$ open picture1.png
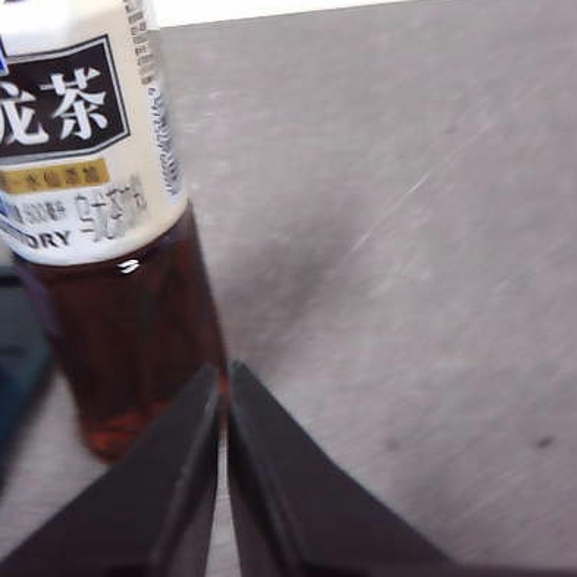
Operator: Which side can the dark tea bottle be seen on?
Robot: left
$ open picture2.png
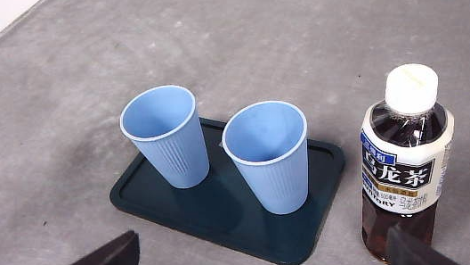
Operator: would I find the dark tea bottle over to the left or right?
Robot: right
